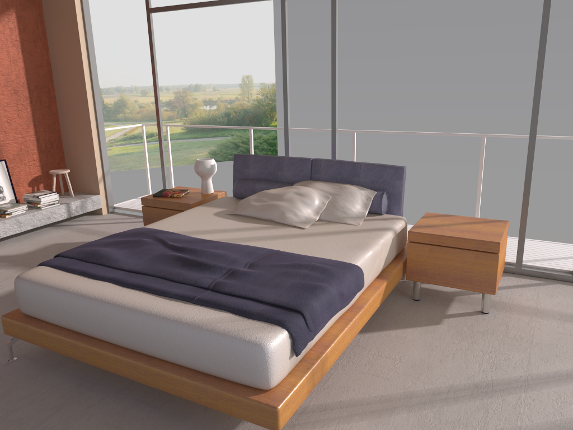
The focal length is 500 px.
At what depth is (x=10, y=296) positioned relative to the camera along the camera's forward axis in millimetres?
4058

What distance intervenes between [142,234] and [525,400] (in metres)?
2.63

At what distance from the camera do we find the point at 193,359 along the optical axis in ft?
7.75

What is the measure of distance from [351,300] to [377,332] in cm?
58

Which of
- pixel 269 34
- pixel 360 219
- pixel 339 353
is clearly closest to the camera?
pixel 339 353

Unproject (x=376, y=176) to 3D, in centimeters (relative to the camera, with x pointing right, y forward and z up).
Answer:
(76, 415, 32)

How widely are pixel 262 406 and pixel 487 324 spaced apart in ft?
6.36

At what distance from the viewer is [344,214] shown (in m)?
3.87

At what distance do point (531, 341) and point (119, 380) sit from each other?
256 cm

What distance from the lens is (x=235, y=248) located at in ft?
10.7

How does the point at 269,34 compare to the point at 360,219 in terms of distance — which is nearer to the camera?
the point at 360,219

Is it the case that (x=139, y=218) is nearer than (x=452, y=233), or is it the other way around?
(x=452, y=233)

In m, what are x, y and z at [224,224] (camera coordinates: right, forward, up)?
(-0.49, 3.88, -0.08)

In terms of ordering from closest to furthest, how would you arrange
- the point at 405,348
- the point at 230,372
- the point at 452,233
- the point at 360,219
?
the point at 230,372, the point at 405,348, the point at 452,233, the point at 360,219

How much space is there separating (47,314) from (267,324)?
4.63 ft

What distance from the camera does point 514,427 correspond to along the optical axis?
7.94ft

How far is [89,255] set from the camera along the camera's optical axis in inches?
125

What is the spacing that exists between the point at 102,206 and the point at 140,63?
17.3 m

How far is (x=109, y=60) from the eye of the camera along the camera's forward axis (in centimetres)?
2136

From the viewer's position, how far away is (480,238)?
11.2ft

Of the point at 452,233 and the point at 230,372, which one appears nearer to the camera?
the point at 230,372

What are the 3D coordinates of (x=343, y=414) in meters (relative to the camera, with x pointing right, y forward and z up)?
(0.29, 2.55, -1.02)

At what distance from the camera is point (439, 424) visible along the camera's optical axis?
246 cm
